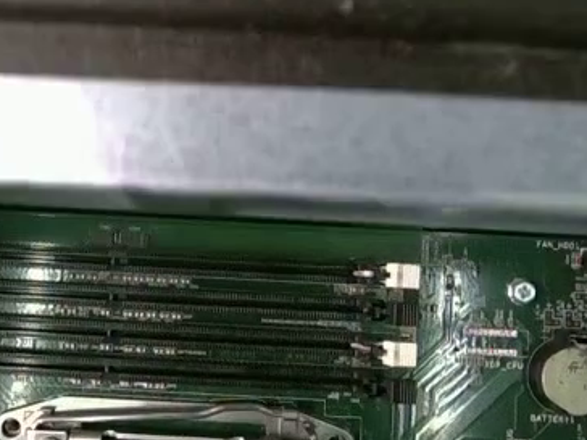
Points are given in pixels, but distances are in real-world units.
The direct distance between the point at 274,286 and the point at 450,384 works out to 2 inches.
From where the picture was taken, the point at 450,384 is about 8 inches away.
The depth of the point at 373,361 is 7 inches.
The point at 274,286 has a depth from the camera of 7 inches.
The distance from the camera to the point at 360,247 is 7 inches.
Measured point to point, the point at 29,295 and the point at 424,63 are 6 inches apart.
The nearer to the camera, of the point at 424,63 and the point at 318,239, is the point at 424,63.
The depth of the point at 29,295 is 7 inches.
